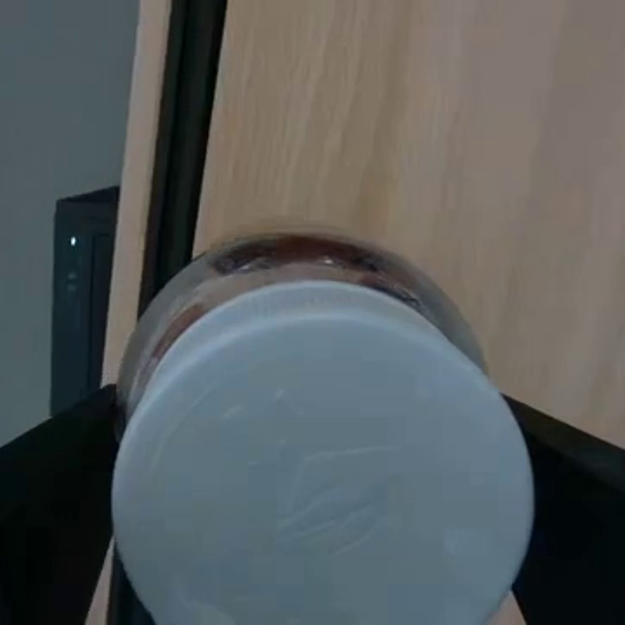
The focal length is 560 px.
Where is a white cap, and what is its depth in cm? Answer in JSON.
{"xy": [323, 483], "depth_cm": 6.8}
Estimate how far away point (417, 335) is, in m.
0.067
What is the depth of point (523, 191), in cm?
18.3
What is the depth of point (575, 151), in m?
0.178
